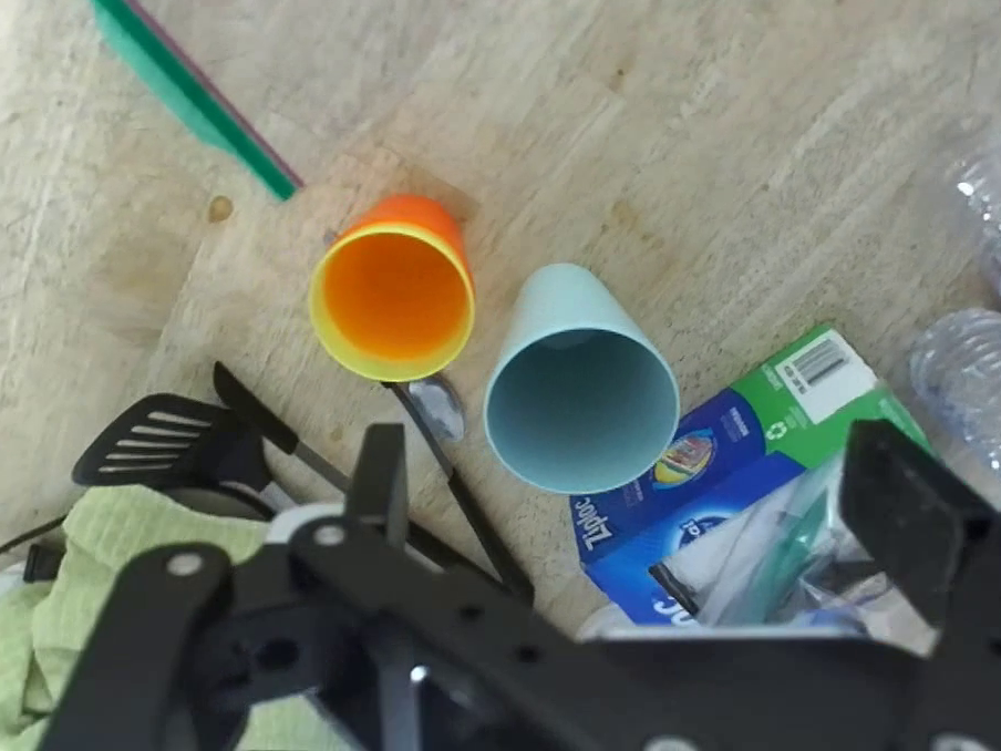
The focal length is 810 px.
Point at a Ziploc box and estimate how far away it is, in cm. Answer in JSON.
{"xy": [764, 431], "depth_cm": 43.9}
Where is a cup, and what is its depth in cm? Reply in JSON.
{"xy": [391, 284], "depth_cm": 45.2}
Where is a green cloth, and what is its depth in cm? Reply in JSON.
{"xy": [7, 660], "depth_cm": 53.8}
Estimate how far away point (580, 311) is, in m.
0.365
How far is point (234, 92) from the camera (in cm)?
43.2
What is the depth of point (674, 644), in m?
0.095
